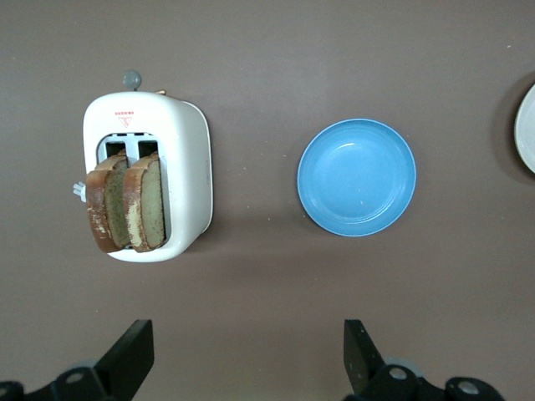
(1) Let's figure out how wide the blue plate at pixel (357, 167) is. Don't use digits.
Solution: one hundred ninety-seven millimetres
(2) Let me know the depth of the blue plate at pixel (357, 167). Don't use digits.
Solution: five hundred fifty-six millimetres
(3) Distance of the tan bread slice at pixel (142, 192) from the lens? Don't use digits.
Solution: three hundred fifty millimetres
